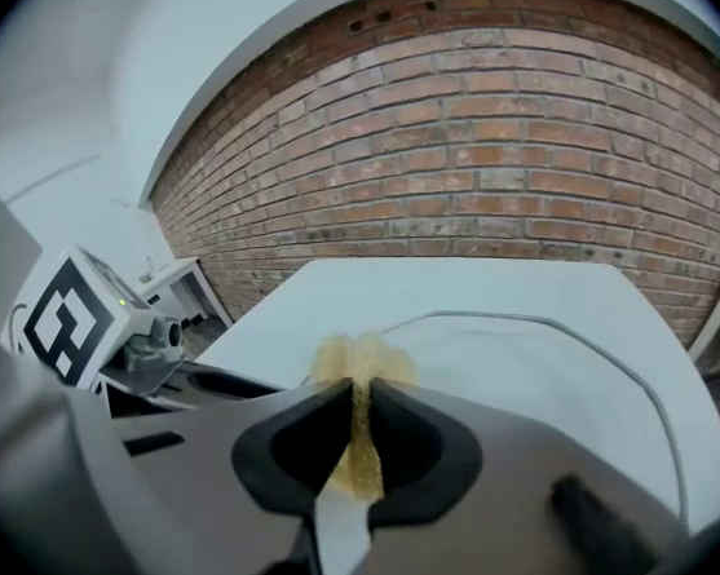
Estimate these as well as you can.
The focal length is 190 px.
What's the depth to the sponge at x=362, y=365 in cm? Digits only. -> 11.4
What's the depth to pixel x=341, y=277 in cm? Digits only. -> 45.2
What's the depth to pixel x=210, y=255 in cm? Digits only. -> 113.6
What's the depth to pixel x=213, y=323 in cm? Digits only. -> 195.2
